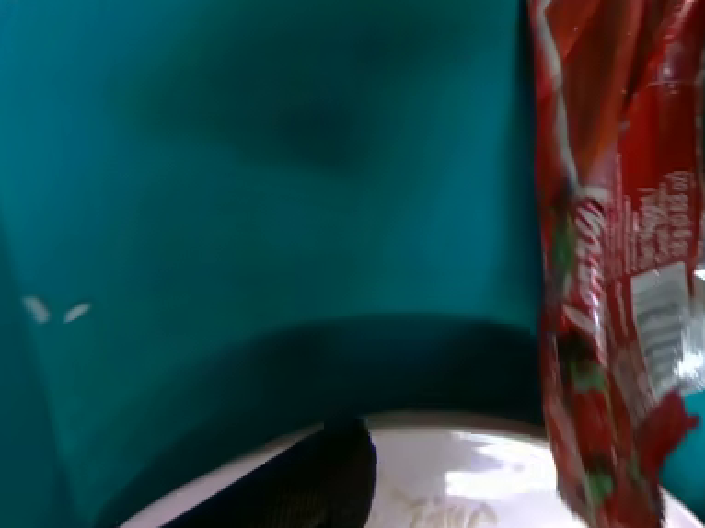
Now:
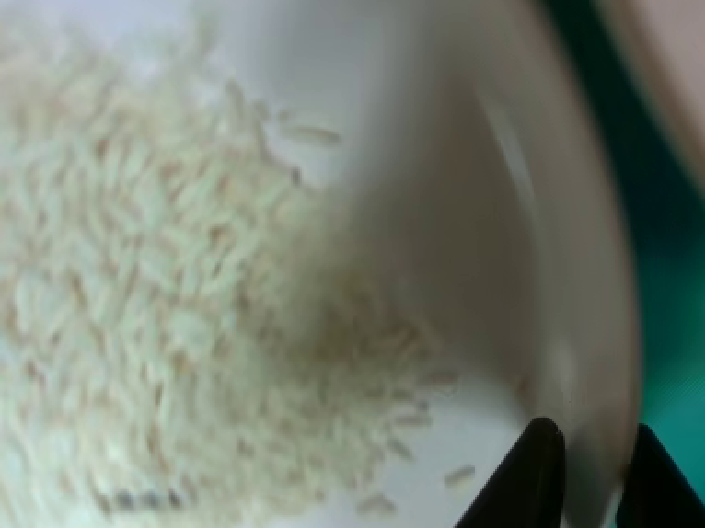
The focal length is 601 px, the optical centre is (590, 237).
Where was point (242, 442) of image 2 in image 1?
out of view
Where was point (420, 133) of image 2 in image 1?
out of view
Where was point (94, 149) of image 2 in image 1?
out of view
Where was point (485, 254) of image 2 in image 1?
out of view
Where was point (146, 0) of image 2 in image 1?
out of view
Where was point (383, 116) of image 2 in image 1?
out of view
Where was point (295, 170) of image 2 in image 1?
out of view
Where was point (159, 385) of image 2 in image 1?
out of view
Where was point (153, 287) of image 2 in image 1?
out of view
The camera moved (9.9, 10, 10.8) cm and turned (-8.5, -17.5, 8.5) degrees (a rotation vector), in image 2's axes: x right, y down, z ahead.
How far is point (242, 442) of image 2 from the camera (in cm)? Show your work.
In image 1: out of view, so can't triangulate
Estimated depth ≈ 10.0 cm
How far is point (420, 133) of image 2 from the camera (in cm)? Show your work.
In image 1: out of view, so can't triangulate
Estimated depth ≈ 8.3 cm
